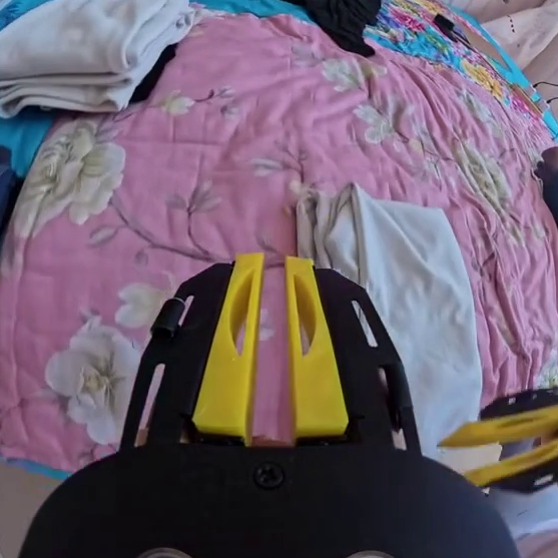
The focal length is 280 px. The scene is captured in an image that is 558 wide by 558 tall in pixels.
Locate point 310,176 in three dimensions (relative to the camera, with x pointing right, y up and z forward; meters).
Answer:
(0.046, 0.148, 0.392)

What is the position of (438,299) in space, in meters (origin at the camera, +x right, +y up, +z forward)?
(0.238, -0.033, 0.385)

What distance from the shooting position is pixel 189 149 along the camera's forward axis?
14.46 inches

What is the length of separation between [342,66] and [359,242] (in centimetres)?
43.4

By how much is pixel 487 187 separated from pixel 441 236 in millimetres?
268

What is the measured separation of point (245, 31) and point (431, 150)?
486mm

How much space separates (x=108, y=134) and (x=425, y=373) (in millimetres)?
578

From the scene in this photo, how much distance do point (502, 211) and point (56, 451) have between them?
2.903ft

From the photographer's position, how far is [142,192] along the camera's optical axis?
0.330 meters

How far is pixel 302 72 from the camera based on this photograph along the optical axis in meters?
0.461

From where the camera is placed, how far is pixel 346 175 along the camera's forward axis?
41.6 cm

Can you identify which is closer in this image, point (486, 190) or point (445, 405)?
point (445, 405)

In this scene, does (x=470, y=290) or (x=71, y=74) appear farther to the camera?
(x=470, y=290)

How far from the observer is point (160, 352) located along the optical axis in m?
0.078

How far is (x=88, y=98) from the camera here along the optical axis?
316mm

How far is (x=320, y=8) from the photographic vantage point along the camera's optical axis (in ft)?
1.853

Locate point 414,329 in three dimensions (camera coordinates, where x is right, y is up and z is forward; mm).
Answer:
(185, -71, 361)

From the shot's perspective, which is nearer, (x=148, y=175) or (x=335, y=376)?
(x=335, y=376)

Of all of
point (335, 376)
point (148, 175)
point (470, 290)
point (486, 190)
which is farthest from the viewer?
point (486, 190)

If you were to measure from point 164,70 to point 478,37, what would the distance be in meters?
1.798

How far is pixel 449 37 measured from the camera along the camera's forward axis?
0.810 meters

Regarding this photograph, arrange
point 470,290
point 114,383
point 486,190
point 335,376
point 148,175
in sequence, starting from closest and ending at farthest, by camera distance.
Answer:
point 335,376
point 114,383
point 148,175
point 470,290
point 486,190

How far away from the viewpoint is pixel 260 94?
420mm
